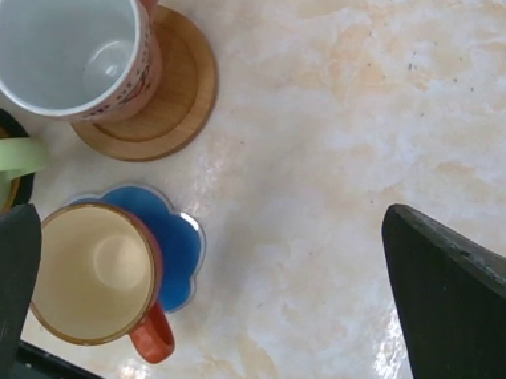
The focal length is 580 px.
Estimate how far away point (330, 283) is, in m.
0.31
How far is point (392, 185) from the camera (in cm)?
30.9
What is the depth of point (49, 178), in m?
0.33
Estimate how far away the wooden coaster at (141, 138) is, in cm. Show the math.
Actual size ≈ 8.5 cm
Edge pixels: (115, 158), (204, 35)
Size in pixels = √((204 - 115)² + (158 - 35)²) = 152 px
Distance = focal length · actual size / size in pixels = 580 · 8.5 / 152 = 32.4 cm
